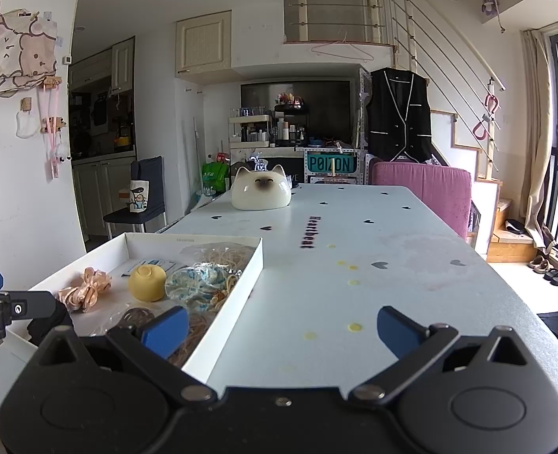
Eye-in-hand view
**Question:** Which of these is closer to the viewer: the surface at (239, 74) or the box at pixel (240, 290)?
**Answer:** box at pixel (240, 290)

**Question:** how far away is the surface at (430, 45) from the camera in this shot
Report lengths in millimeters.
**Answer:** 1639

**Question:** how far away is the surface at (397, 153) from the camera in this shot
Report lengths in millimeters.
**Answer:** 1877

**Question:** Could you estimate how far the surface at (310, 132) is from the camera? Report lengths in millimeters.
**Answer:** 2379

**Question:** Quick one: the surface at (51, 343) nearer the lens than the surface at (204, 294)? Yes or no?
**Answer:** yes

